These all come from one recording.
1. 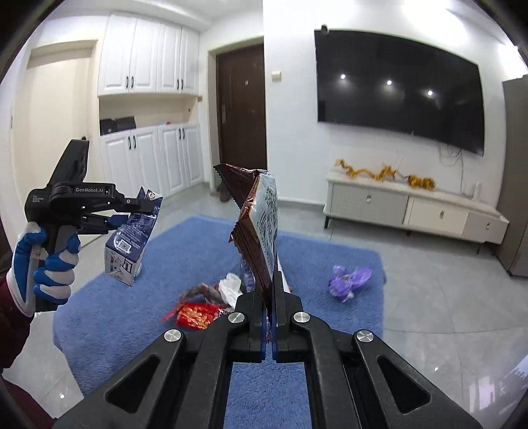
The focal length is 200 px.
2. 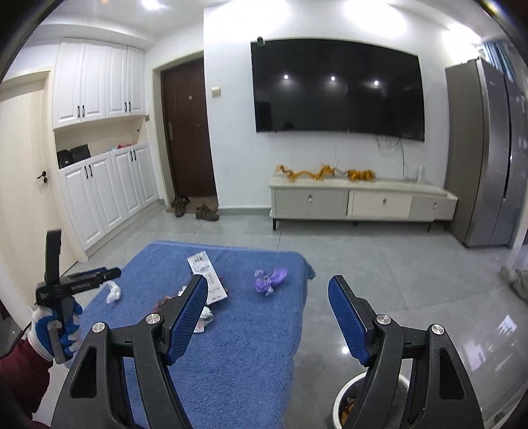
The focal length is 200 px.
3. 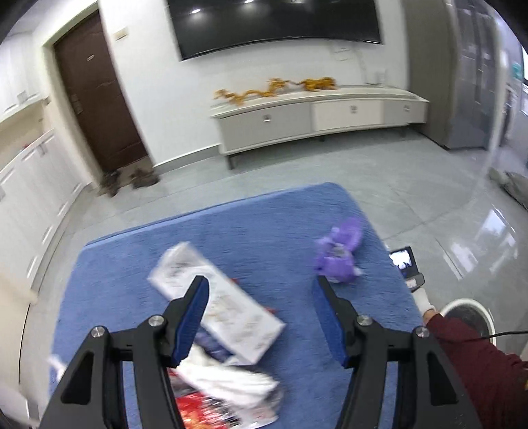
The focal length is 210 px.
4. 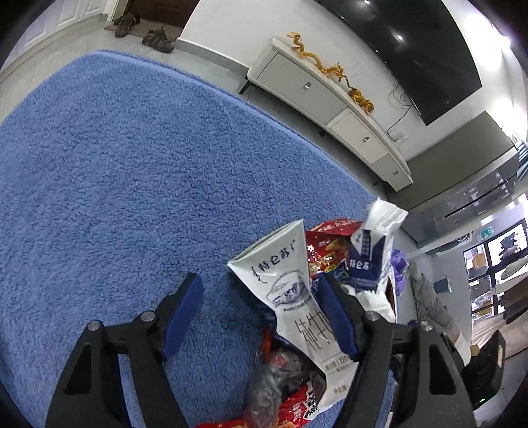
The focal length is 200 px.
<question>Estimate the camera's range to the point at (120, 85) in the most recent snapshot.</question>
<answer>The z-distance from the camera to the point at (120, 85) in the most recent snapshot is 0.14 m.</answer>
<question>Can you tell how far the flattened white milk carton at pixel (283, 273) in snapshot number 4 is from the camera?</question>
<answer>The distance between the camera and the flattened white milk carton at pixel (283, 273) in snapshot number 4 comes out to 0.11 m.</answer>
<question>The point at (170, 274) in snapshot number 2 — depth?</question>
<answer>The estimated depth of the point at (170, 274) in snapshot number 2 from the camera is 0.58 m.</answer>
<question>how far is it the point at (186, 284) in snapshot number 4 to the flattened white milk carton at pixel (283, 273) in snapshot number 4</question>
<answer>From the point at (186, 284) in snapshot number 4 to the flattened white milk carton at pixel (283, 273) in snapshot number 4 it is 0.05 m.</answer>
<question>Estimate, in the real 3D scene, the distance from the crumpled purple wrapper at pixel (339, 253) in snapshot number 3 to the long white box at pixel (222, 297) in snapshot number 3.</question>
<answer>The distance of the crumpled purple wrapper at pixel (339, 253) in snapshot number 3 from the long white box at pixel (222, 297) in snapshot number 3 is about 0.14 m.</answer>
